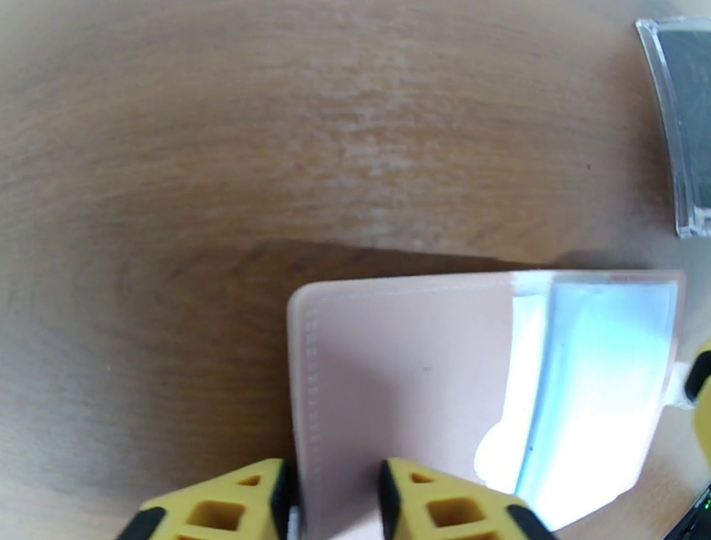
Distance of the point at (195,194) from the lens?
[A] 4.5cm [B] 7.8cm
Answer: B
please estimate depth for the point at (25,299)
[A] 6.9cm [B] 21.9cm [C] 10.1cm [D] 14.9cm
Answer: A
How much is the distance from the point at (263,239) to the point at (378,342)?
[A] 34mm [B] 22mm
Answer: A
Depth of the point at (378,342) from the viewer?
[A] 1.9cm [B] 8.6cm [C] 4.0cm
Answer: B
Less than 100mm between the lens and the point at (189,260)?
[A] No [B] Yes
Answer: B
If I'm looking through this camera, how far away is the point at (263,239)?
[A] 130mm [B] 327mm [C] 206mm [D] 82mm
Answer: D
